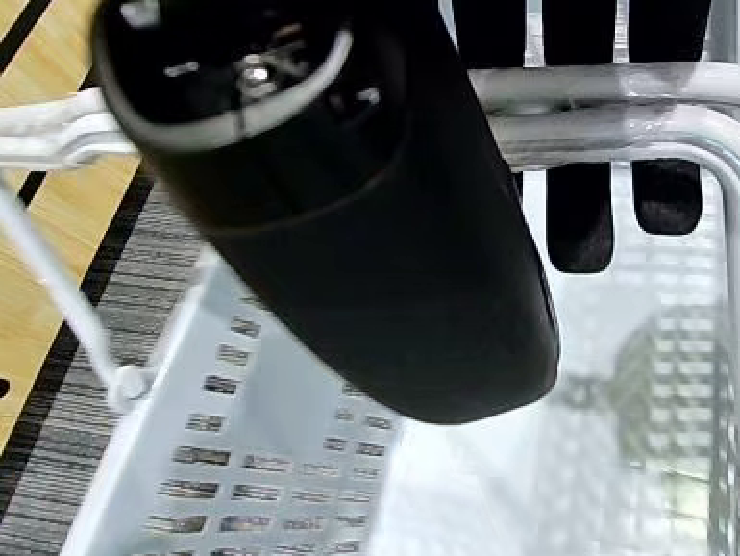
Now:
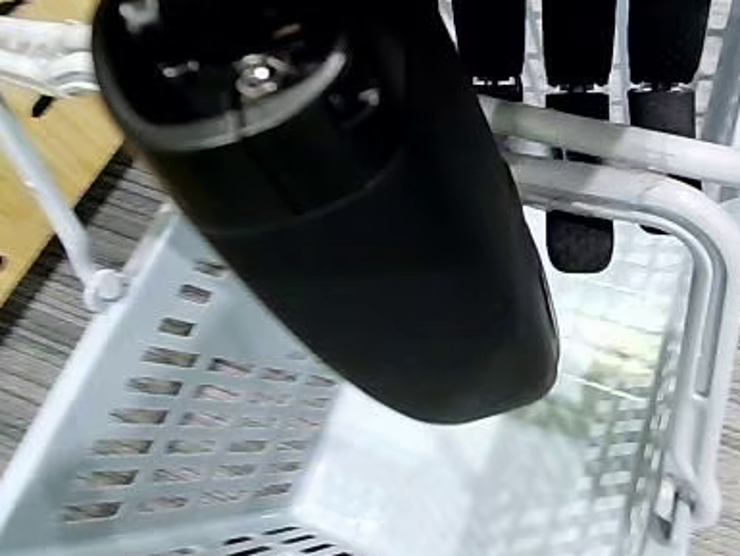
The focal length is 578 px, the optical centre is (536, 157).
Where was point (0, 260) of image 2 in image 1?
[4, 383]
